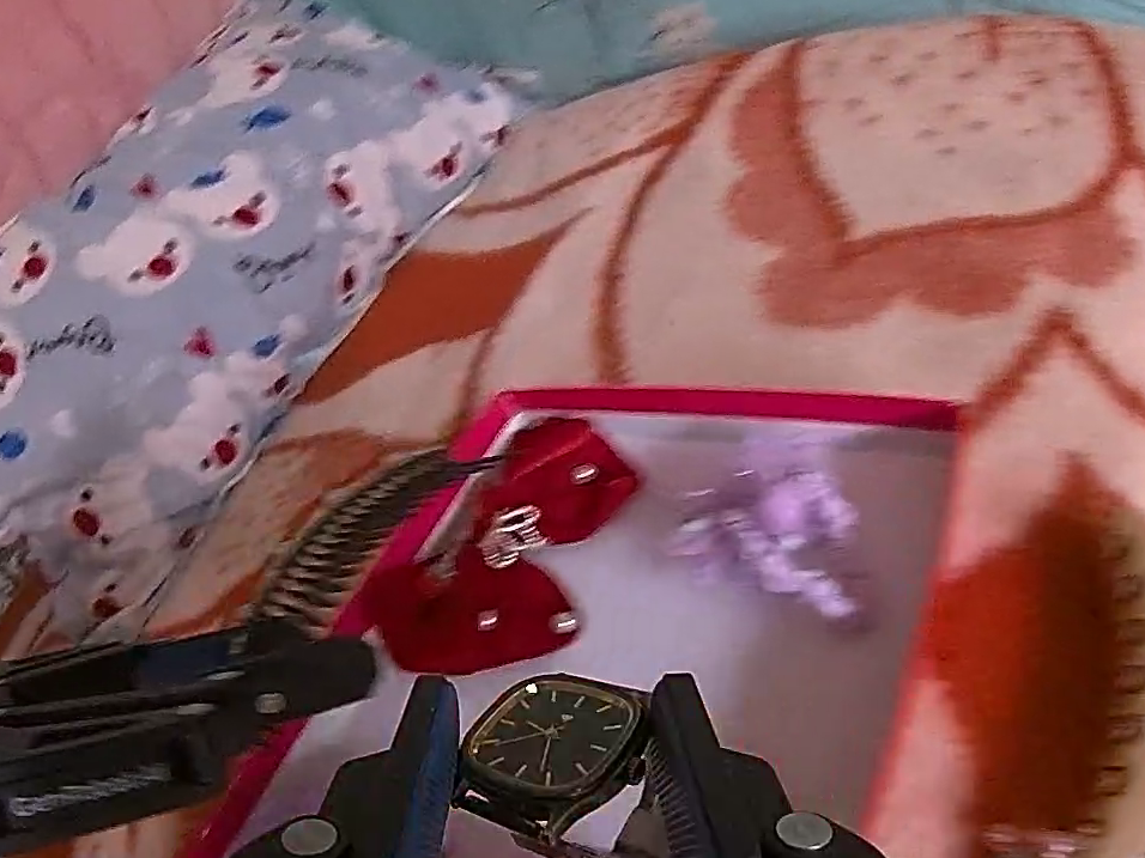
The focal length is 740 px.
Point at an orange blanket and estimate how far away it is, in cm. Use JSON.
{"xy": [1009, 248], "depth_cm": 28.1}
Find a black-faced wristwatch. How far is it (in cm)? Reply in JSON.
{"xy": [556, 744], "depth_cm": 11.7}
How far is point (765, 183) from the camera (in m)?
0.382
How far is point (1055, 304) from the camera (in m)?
0.256
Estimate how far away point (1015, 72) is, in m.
0.293
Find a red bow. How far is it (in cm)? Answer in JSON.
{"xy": [470, 610], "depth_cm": 27.5}
